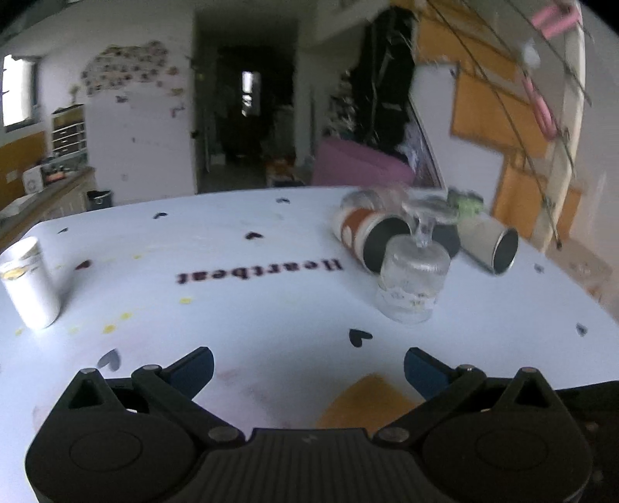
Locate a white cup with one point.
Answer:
[28,282]

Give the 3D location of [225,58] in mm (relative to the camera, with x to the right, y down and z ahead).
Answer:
(-1241, -3339, 3219)

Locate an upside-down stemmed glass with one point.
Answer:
(414, 278)

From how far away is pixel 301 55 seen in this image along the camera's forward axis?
6.936ft

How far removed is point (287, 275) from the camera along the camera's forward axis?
36.4cm

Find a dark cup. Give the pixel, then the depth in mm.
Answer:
(445, 236), 383 mm

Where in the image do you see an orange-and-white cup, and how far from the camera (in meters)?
(367, 232), 0.339 meters

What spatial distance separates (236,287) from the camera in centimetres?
33.7

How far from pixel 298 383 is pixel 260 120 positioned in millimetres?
4623

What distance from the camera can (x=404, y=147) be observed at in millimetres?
977

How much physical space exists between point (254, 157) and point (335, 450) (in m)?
4.663

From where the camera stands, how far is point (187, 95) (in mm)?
2090

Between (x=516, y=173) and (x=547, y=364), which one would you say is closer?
(x=547, y=364)

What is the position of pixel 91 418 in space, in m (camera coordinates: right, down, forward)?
(-0.056, 0.035, 0.053)

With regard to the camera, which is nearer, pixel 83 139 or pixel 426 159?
pixel 426 159

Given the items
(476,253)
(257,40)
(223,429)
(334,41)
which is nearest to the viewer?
(223,429)

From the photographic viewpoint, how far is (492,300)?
0.347 meters

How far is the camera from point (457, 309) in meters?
0.326

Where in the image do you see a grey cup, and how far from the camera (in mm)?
(491, 244), 371 mm

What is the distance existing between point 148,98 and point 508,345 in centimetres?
300.6

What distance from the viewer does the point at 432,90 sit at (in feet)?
2.419

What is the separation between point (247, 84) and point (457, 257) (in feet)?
14.688
